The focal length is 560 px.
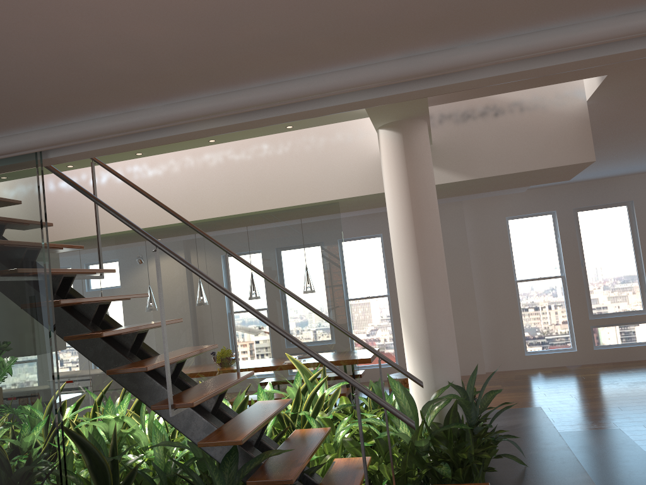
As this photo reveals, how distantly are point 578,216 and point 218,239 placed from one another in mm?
6070

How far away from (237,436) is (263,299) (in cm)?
229

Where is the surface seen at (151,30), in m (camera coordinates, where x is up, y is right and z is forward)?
(0.57, -0.47, 1.52)

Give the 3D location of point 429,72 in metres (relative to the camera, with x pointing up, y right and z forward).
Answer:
(0.57, 0.36, 1.89)

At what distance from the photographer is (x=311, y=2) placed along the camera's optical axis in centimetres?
147

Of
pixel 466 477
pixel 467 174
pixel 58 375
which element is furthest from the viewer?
pixel 467 174

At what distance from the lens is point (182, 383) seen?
9.31 feet

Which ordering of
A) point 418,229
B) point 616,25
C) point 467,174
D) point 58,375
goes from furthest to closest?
point 467,174 > point 418,229 > point 58,375 > point 616,25

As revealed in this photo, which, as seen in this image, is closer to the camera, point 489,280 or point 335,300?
point 335,300

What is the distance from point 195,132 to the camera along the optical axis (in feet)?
7.30

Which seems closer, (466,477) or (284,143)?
(466,477)

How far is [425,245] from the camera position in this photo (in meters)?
3.42

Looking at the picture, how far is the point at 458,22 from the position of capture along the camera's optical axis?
1.69 m

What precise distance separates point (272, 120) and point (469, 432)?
2004 millimetres

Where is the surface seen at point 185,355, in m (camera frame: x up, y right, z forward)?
(-0.56, -0.68, 2.77)

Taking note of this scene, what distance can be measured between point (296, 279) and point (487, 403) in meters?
1.78

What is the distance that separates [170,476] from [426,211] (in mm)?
2080

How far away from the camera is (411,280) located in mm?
3434

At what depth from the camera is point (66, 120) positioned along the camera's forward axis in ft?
7.02

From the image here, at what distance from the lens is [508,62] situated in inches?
77.5

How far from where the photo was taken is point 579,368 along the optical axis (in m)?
8.08

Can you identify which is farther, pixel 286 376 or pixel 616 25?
pixel 286 376

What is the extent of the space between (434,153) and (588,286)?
5384 mm
